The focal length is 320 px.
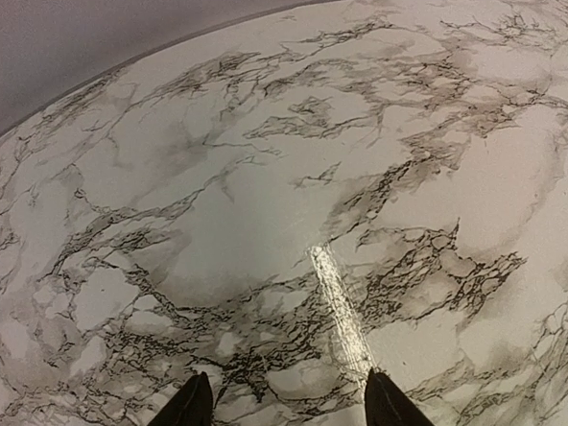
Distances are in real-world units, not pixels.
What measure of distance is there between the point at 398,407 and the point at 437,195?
166mm

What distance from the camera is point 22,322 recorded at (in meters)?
0.193

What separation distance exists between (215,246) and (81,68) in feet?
0.959

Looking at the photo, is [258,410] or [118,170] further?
[118,170]

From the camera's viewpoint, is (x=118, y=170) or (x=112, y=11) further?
(x=112, y=11)

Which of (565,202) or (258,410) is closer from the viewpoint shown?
(258,410)

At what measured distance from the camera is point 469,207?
7.73 inches

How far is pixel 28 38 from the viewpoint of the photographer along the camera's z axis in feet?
0.793

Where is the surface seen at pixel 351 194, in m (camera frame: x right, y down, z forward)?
(0.044, -0.012, 0.209)

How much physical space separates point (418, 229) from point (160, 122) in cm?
21.8

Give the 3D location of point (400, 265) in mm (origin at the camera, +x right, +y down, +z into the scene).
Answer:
(71, 31, 186)

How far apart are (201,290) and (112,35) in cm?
29.9

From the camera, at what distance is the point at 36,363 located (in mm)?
179

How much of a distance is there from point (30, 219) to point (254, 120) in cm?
22.1

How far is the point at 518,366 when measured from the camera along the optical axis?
0.150 meters

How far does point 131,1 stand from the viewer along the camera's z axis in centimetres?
26.5

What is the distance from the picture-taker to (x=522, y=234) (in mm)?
184

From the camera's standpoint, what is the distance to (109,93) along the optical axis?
28.3cm

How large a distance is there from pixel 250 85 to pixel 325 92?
0.063 meters

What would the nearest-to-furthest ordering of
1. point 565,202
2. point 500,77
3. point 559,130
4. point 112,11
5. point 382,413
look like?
point 382,413 < point 565,202 < point 559,130 < point 500,77 < point 112,11

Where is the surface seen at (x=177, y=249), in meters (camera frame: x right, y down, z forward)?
(-0.070, 0.024, 0.205)

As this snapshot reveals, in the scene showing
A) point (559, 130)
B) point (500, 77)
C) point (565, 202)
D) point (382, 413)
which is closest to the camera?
point (382, 413)

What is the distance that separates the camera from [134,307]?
191 mm
